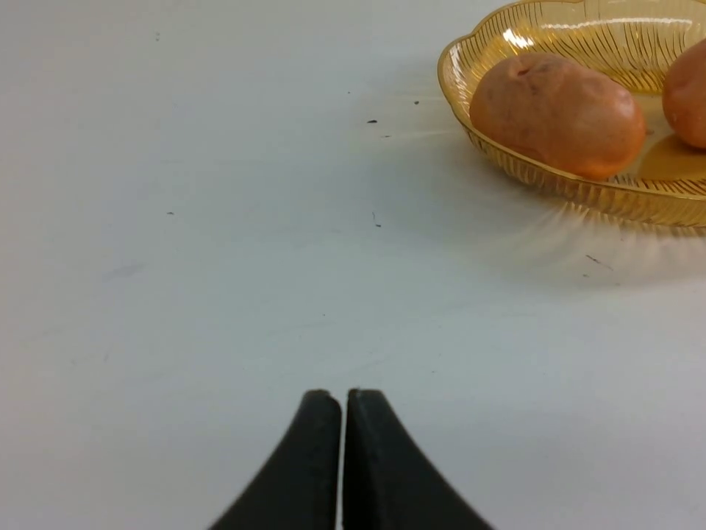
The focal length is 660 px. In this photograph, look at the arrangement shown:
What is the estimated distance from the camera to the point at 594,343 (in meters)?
0.288

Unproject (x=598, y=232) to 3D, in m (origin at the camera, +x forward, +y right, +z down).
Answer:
(0.344, 0.125, -0.016)

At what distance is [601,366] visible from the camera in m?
0.279

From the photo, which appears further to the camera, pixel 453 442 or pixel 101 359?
pixel 101 359

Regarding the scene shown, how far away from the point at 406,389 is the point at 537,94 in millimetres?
164

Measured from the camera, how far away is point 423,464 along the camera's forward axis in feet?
0.294

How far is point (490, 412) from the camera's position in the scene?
263mm

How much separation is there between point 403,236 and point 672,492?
169mm

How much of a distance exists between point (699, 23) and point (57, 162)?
0.423 metres

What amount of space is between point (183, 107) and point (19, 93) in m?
0.132

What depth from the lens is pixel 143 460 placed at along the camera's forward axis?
25.1 cm

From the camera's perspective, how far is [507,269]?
0.326m

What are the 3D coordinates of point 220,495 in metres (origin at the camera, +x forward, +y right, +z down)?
(0.239, -0.048, 0.084)

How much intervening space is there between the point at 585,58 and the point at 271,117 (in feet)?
0.699

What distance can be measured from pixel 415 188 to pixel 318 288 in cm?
9.7

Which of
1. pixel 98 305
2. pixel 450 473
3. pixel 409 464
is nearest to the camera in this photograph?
pixel 409 464

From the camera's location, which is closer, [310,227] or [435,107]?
[310,227]

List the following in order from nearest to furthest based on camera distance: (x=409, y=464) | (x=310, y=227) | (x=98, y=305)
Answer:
(x=409, y=464) < (x=98, y=305) < (x=310, y=227)

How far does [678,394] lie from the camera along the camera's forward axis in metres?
0.267

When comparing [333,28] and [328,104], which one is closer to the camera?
[328,104]

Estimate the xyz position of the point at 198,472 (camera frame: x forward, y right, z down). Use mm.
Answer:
(246, -58, 78)

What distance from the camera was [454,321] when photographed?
0.301m

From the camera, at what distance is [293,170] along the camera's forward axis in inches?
15.67
